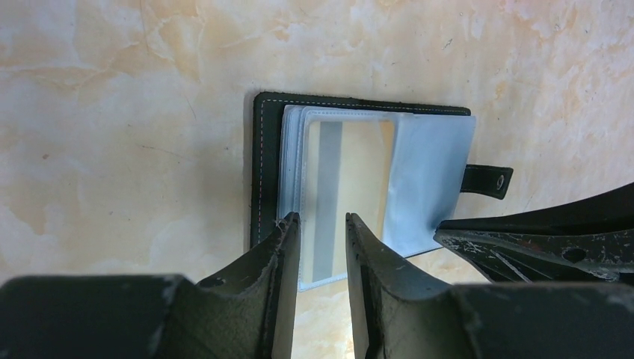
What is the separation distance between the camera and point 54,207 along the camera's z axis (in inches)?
4.51

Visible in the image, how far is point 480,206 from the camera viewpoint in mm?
267

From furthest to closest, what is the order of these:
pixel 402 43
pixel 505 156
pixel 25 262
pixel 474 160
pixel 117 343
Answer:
pixel 505 156 → pixel 474 160 → pixel 402 43 → pixel 25 262 → pixel 117 343

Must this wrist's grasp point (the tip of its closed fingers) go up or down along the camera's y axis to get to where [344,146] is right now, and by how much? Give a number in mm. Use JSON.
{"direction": "up", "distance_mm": 36}

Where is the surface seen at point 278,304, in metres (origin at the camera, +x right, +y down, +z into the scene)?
(-0.012, 0.035, 0.091)

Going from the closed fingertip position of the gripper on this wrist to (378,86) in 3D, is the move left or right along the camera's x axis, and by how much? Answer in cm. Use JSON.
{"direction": "right", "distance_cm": 3.1}

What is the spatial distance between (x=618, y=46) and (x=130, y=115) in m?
0.463

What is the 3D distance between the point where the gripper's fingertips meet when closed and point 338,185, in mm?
26

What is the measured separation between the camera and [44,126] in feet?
0.354

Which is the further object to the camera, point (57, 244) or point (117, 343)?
point (57, 244)

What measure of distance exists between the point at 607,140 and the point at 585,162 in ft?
0.189

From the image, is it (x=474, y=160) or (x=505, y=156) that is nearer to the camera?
(x=474, y=160)

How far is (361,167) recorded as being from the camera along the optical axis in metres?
0.174

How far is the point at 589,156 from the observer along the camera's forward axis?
371 mm

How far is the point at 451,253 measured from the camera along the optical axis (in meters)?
0.261

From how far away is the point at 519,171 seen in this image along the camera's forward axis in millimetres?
289

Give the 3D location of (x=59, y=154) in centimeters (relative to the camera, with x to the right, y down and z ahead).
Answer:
(-9.2, -0.9, 11.2)

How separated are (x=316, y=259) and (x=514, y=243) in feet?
0.360

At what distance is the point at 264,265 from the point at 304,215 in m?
0.073

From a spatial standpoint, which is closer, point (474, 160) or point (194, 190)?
point (194, 190)

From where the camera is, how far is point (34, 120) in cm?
10.6

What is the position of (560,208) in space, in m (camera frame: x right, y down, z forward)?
(0.132, 0.016, 0.177)

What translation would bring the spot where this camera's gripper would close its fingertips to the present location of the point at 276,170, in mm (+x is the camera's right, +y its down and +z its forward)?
(-22, -24, 5)

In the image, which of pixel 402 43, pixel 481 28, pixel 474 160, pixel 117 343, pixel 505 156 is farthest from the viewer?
pixel 505 156

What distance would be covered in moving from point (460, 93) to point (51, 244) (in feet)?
0.770

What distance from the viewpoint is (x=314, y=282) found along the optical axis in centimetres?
17.4
